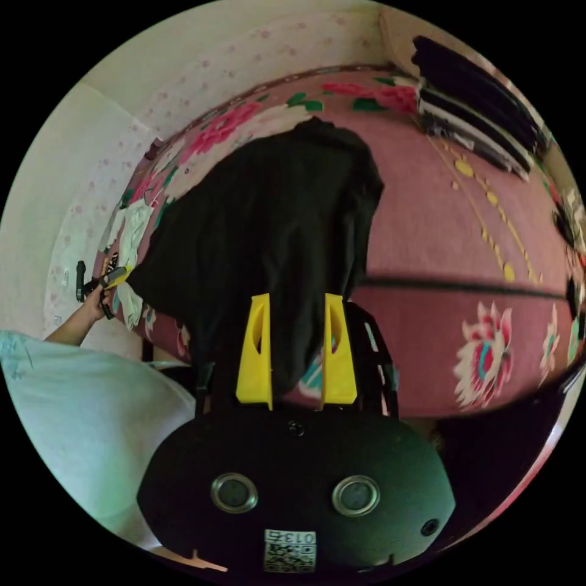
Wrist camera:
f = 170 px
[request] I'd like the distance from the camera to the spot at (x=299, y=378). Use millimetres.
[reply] Around 220 mm.
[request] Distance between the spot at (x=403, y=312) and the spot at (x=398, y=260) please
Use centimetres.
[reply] That's roughly 7.0 cm.
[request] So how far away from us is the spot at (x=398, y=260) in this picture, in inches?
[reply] Roughly 8.0 in.
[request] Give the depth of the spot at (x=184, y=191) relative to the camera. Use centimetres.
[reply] Around 46.5 cm.
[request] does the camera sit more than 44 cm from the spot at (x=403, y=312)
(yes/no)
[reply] No
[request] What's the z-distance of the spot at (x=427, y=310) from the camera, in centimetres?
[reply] Somewhere near 18.1 cm.
